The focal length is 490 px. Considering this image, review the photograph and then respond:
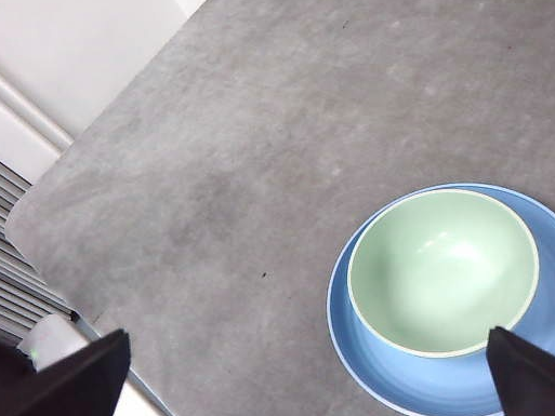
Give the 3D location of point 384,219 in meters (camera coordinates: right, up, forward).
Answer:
(0.087, -0.010, 0.393)

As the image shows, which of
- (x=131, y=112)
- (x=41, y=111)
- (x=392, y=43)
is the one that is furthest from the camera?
(x=41, y=111)

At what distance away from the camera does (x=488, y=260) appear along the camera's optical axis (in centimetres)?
39.1

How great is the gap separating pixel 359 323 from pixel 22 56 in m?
1.26

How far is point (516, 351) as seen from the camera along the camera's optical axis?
0.10 metres

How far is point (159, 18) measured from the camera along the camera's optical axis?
1.42m

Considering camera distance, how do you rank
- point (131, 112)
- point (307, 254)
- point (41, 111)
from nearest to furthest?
point (307, 254), point (131, 112), point (41, 111)

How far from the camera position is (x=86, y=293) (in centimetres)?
59.0

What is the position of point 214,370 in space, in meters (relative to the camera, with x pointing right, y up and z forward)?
(-0.058, -0.150, 0.450)

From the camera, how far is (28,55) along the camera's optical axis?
131.8 centimetres

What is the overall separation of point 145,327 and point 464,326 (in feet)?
1.05

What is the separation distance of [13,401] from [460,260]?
37.4 cm

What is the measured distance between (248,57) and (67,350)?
0.45 m

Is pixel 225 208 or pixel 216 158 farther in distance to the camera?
pixel 216 158

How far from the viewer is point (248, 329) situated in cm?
45.8

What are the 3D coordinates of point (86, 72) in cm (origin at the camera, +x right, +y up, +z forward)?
(-52.6, 37.3, 140.6)

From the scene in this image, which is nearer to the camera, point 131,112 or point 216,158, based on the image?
point 216,158

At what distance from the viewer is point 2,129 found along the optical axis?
1.35 m

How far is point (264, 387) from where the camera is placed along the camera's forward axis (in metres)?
0.42

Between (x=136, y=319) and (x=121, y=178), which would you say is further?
(x=121, y=178)

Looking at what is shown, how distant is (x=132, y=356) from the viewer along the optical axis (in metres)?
0.50

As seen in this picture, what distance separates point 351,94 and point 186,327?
321 millimetres

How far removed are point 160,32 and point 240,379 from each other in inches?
48.82
